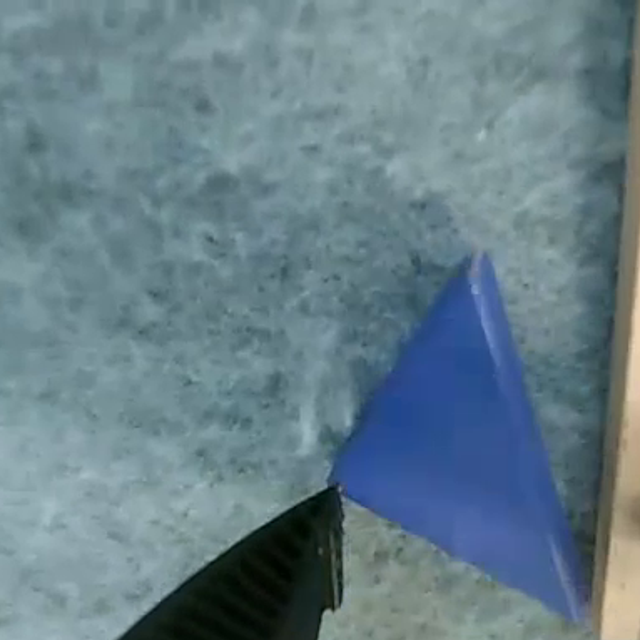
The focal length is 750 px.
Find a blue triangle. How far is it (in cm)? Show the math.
Position in the image: (443, 458)
Endpoints: (345, 492), (539, 434)
Span in the image = sqrt((539 - 345)^2 + (492 - 434)^2) = 202 px
True span ≈ 3.2 cm
Depth = focal length * true span / span in the image = 750 * 3.2 / 202 = 11.9 cm
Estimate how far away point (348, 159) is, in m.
0.095
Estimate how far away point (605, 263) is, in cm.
10.1
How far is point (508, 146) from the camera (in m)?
0.093
